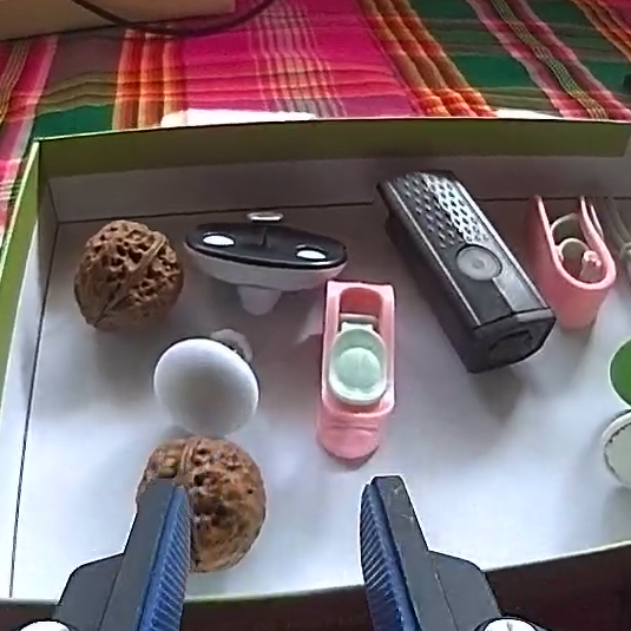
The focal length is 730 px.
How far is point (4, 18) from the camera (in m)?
0.340
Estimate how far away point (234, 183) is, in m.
0.233
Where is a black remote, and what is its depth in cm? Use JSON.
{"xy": [471, 276], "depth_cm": 19.2}
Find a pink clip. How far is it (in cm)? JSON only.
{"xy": [360, 314], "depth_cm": 19.5}
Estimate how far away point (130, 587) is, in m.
0.088
